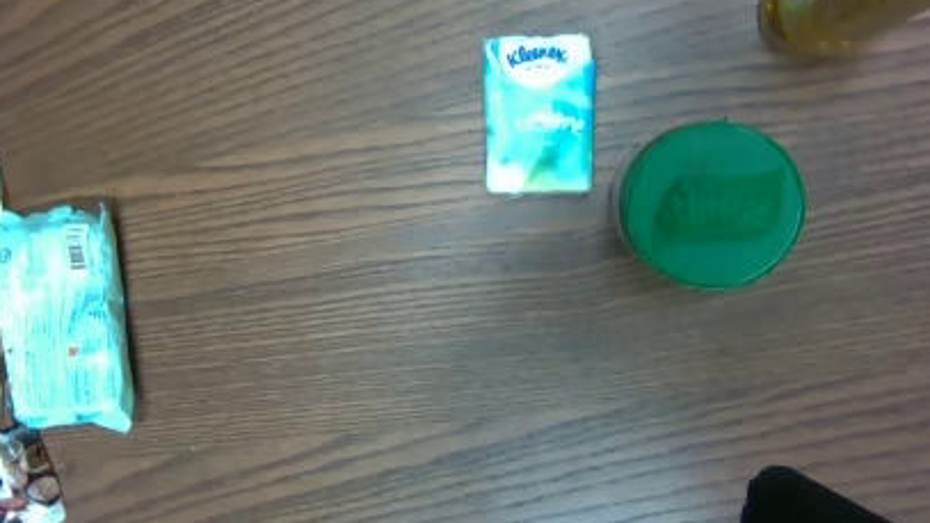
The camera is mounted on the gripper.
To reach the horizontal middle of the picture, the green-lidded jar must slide left.
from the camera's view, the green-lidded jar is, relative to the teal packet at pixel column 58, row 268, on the right.
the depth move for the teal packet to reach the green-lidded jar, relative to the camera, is closer
